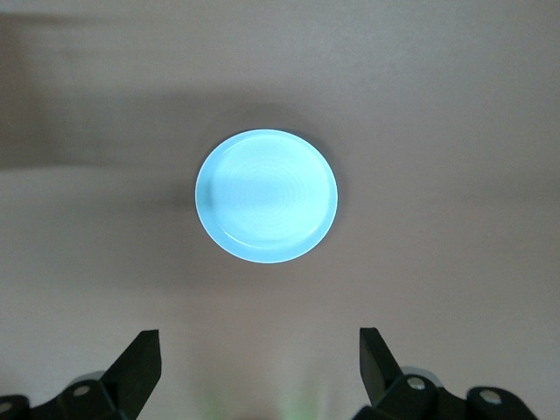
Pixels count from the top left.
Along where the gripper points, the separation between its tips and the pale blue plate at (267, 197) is 29.7 centimeters.
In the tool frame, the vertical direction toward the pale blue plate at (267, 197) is up.
